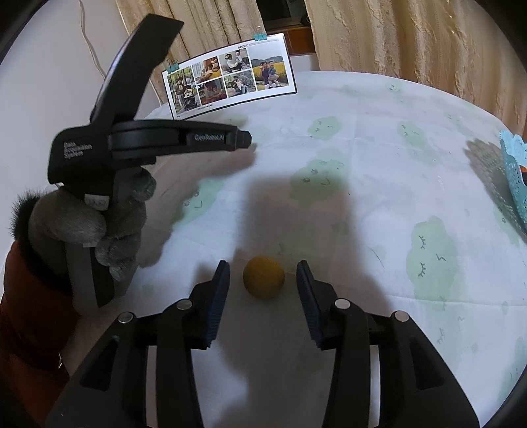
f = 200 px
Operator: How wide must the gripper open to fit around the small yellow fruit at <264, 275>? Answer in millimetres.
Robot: 24 millimetres
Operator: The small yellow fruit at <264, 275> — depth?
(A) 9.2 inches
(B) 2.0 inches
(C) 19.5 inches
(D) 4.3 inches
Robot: D
